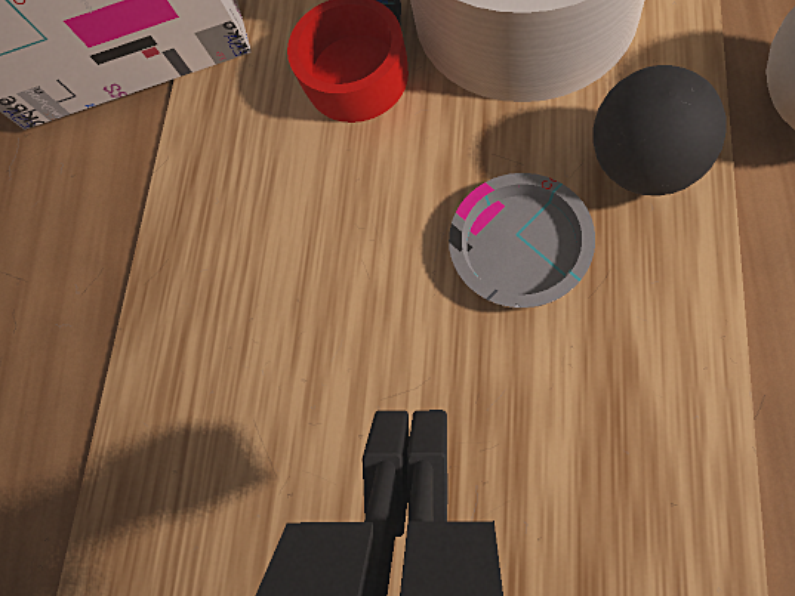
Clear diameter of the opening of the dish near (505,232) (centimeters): 4.2 cm
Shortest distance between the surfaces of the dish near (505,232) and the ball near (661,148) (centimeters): 1.2 cm
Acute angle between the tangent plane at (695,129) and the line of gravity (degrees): 54 degrees
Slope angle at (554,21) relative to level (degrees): 90 degrees
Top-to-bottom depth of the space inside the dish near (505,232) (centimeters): 0.6 cm
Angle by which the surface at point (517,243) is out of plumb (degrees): 90 degrees
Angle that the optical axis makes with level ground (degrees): 70 degrees
